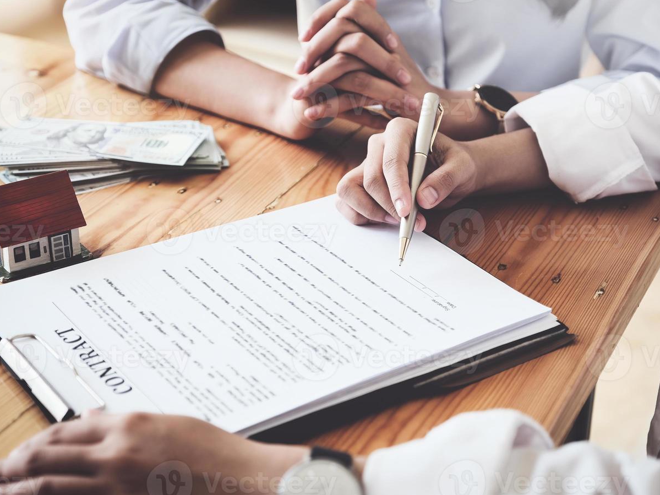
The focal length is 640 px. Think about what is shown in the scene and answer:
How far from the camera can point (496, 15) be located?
119 cm

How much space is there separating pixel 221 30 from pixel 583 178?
6.43ft

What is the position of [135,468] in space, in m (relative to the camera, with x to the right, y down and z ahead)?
(-0.13, 0.15, 0.44)

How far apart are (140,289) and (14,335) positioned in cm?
11

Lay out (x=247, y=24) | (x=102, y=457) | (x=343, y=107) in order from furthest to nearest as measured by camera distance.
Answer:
(x=247, y=24), (x=343, y=107), (x=102, y=457)

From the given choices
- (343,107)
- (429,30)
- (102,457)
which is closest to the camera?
(102,457)

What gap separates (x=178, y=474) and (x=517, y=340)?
0.31 m

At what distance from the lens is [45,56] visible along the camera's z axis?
3.79 ft

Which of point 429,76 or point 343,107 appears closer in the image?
point 343,107

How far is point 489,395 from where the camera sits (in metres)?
0.53

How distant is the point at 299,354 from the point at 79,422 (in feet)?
0.57

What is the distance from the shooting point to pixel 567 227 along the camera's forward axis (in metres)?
0.77

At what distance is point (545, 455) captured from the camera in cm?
46

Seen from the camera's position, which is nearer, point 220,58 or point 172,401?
point 172,401

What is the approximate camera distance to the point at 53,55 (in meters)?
1.16

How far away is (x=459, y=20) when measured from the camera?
47.7 inches

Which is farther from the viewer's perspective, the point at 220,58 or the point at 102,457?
the point at 220,58

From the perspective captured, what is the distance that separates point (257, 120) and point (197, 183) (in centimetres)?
18

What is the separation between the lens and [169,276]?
2.10 feet

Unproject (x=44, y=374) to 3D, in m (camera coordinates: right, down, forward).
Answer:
(-0.23, 0.10, 0.52)

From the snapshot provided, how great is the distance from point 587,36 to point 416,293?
809 millimetres

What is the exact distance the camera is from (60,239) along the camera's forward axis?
668mm

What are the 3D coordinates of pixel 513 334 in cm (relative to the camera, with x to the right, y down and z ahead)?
(17, 8, 58)
